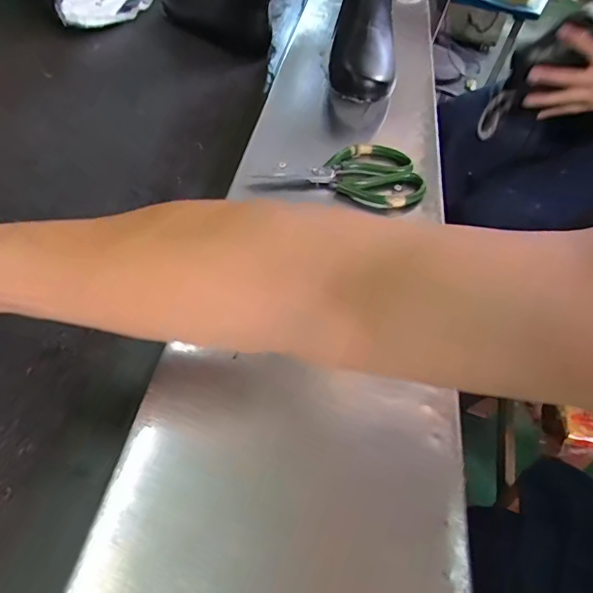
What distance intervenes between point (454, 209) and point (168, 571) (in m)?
0.71

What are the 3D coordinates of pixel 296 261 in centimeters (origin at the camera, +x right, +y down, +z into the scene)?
(0.0, -2.0, 27.2)

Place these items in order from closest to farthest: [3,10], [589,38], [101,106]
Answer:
1. [101,106]
2. [589,38]
3. [3,10]

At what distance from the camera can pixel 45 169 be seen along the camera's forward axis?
1.732 feet

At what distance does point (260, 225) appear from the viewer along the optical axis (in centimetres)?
27.5

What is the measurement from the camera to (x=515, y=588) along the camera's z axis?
0.46 metres

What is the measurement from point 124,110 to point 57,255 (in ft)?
1.24

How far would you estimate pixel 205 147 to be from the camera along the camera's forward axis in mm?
577

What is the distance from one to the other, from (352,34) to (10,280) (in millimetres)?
507

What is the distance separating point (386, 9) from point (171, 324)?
1.779 feet

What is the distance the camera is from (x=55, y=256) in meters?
0.29

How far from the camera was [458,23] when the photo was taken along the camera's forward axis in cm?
184.2

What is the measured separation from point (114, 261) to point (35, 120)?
39.4cm

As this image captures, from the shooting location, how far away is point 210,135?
22.96 inches

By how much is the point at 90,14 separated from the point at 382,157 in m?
0.52

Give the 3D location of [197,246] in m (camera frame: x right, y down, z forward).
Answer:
(-0.058, -0.029, 0.284)

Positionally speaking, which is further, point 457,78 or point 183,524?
point 457,78

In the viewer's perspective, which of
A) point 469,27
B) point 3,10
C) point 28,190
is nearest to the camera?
point 28,190

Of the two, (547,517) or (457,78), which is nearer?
(547,517)

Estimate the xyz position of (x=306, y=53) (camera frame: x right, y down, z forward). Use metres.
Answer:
(0.014, -0.354, 0.704)

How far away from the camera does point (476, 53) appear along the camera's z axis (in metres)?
1.95

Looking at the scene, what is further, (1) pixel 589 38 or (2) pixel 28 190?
(1) pixel 589 38

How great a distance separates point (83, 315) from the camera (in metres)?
0.30
